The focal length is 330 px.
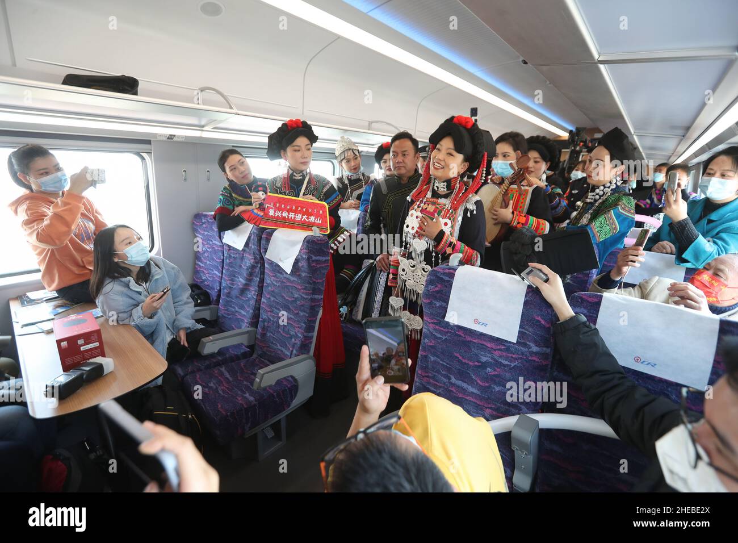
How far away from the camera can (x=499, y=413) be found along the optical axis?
4.21 feet

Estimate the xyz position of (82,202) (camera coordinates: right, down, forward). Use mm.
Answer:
(-2063, -496, 2359)

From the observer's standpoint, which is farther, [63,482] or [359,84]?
[359,84]

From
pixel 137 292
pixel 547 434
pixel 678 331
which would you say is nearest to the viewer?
pixel 678 331

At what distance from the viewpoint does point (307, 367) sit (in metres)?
2.32

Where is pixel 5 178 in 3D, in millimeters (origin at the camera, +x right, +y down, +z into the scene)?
(-3015, -770, 2721)

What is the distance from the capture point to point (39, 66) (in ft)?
7.55

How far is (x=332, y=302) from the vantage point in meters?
2.60

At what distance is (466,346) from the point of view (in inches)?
53.6

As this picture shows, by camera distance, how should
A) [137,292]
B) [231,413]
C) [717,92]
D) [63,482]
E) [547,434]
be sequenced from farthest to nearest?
1. [717,92]
2. [137,292]
3. [231,413]
4. [63,482]
5. [547,434]

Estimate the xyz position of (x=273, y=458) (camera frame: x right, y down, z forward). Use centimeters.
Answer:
(-69, 135, 237)

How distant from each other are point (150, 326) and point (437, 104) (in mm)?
5722

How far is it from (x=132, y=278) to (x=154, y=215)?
1.78 m

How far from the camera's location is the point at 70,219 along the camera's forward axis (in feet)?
7.72

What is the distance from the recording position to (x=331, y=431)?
264cm

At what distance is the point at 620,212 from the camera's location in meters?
2.02

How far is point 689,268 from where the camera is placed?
1.96 meters

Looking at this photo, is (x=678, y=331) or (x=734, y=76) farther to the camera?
(x=734, y=76)

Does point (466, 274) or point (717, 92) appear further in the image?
point (717, 92)

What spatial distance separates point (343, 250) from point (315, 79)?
87.9 inches

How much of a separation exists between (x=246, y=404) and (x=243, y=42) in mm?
3367

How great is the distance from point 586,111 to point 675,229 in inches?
221

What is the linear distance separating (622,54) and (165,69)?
4.34m
